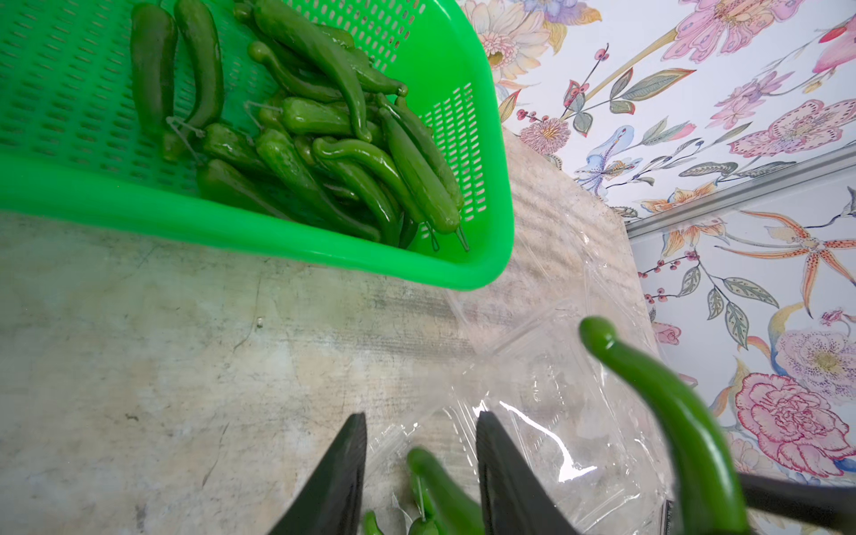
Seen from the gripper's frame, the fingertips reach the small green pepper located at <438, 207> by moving 0.9 cm right, 2.8 cm up and 12.9 cm forward.
